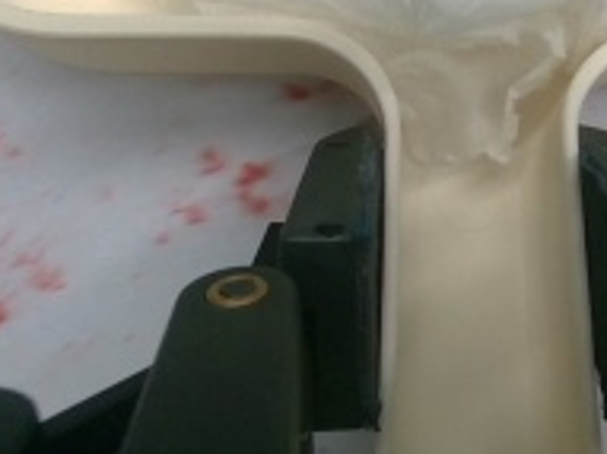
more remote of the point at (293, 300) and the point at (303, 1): The point at (303, 1).
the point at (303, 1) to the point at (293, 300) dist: 0.046 metres.
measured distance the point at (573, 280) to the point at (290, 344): 0.044 metres.
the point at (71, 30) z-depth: 0.090 metres.
